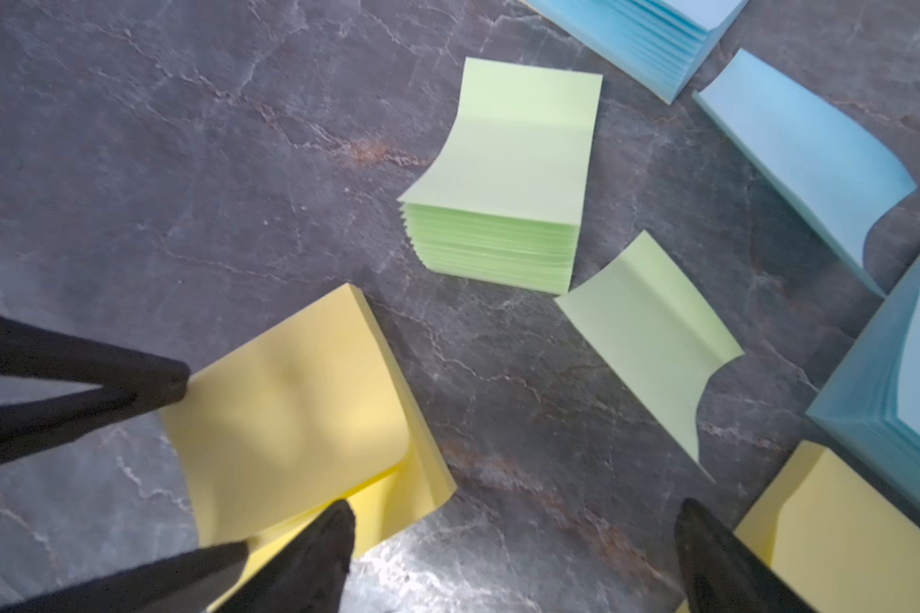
- State which side of the image the thin green page located at [640, 313] should be moved toward to align with the gripper.
= left
- The thin green page located at [640, 313] stays put; if you carried the curled yellow page located at [836, 541] there, would you move it right or left across the image?
= left
- I need the image direction: is the thin green page located at [640, 313] up or down from the curled yellow page located at [836, 541] in this shot?
= up
